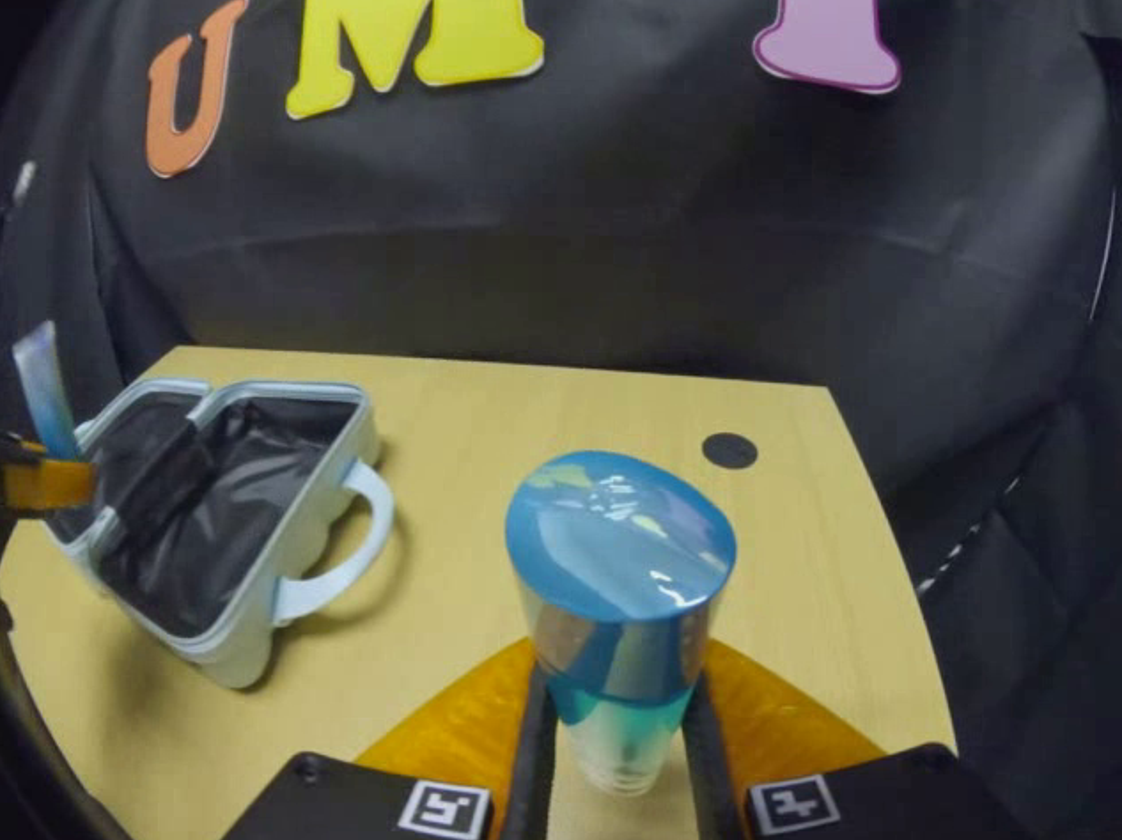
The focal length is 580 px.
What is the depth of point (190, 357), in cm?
76.9
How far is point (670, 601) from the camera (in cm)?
8.0
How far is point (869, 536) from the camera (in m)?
0.497
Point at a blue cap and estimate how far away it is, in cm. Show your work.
Position in the image: (617, 536)
Edge pixels: (507, 540), (713, 607)
Size in pixels = √((713 - 507)² + (607 - 540)²) = 217 px
Actual size ≈ 3.3 cm
Depth = focal length × actual size / size in pixels = 580 × 3.3 / 217 = 8.8 cm
